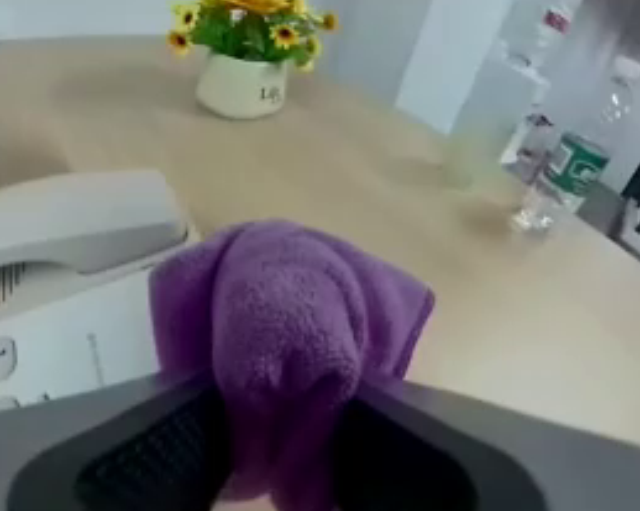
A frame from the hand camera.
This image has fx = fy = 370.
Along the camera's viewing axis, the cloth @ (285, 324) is 9 cm out.
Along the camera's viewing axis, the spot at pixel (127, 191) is 16 cm out.
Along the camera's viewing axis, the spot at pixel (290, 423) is 10 cm out.
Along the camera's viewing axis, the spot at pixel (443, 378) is 26 cm out.
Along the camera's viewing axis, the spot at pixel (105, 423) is 7 cm out.
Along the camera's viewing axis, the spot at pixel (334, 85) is 67 cm out.
